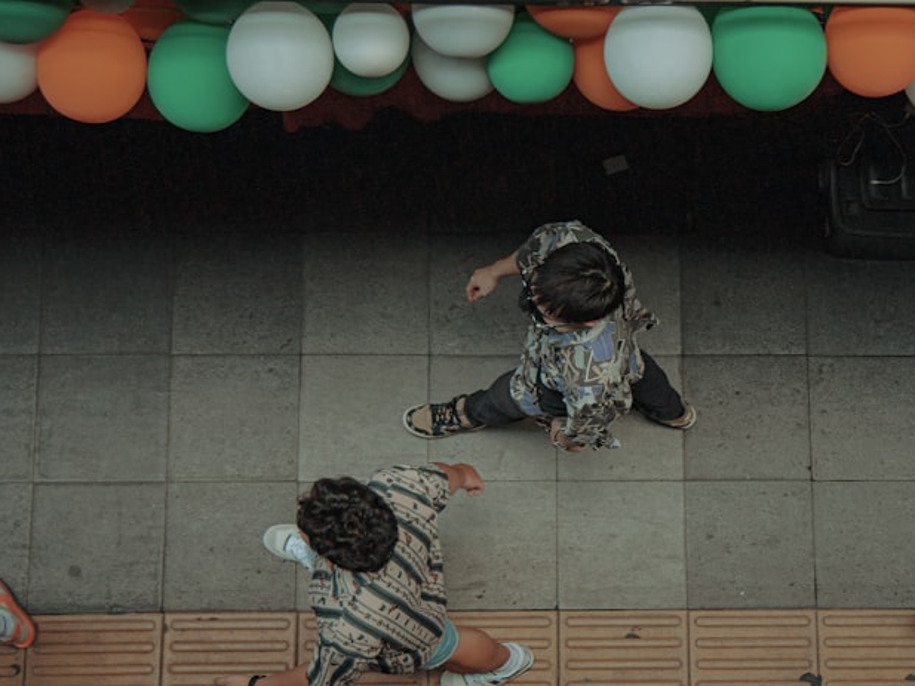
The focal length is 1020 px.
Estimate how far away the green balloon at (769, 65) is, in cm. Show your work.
Edges: (712, 60), (827, 60)
Actual size ≈ 30.6 cm
Size in the image = 827 - 712 = 115 px
Distance from the camera = focal length × actual size / size in the image = 1020 × 30.6 / 115 = 271.4 cm
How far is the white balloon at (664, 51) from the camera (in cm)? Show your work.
Edges: (603, 57), (713, 57)
Actual size ≈ 29.1 cm
Size in the image = 713 - 603 = 110 px
Distance from the camera = focal length × actual size / size in the image = 1020 × 29.1 / 110 = 269.8 cm
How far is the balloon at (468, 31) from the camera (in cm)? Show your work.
Edges: (412, 25), (513, 25)
Actual size ≈ 26.2 cm
Size in the image = 513 - 412 = 101 px
Distance from the camera = focal length × actual size / size in the image = 1020 × 26.2 / 101 = 264.6 cm
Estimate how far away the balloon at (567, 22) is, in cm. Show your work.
Edges: (528, 13), (618, 13)
Actual size ≈ 23.9 cm
Size in the image = 618 - 528 = 90 px
Distance from the camera = focal length × actual size / size in the image = 1020 × 23.9 / 90 = 270.9 cm
